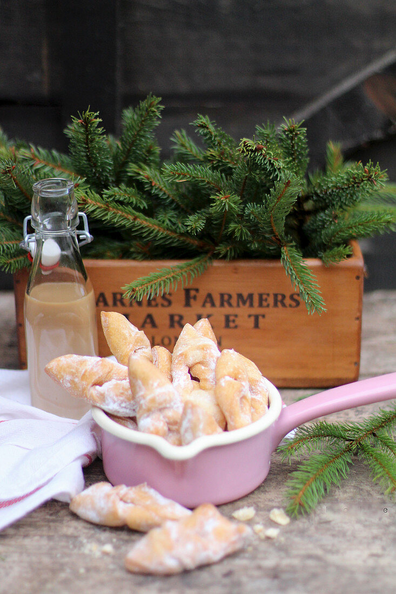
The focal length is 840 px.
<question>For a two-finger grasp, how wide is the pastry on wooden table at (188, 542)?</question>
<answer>1.4 inches</answer>
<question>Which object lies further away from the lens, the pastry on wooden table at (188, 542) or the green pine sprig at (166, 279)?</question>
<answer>The green pine sprig</answer>
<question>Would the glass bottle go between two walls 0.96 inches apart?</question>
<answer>No</answer>
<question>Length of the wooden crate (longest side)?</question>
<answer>13.2 inches</answer>
